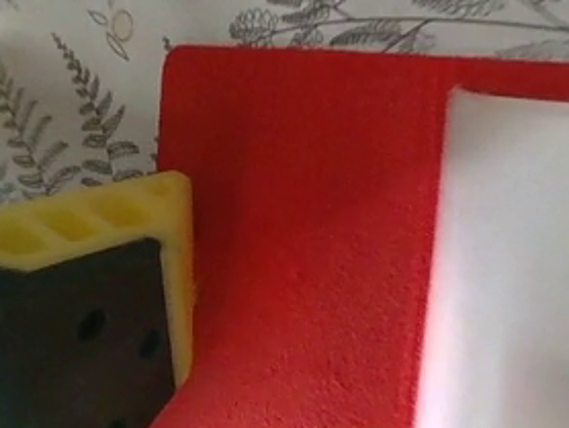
Guess how far the surface at (93, 316) is from the lens. Report lengths in inches.
5.1

Between the surface at (228, 101) and the surface at (121, 345), how far is it, in inches?
2.2

Please tell me whether the surface at (279, 297) or the surface at (121, 345) is farther from the camera.
surface at (279, 297)

Estimate how far from the lens the surface at (136, 74) is. Report lengths in inches.
7.5

distance from the surface at (93, 316) to the surface at (346, 130), in inches?
2.2

What is the distance between the camera and the surface at (228, 101), in inches?
6.6

Would you say the surface at (346, 130) or the surface at (559, 140) is farther from the camera?
surface at (346, 130)

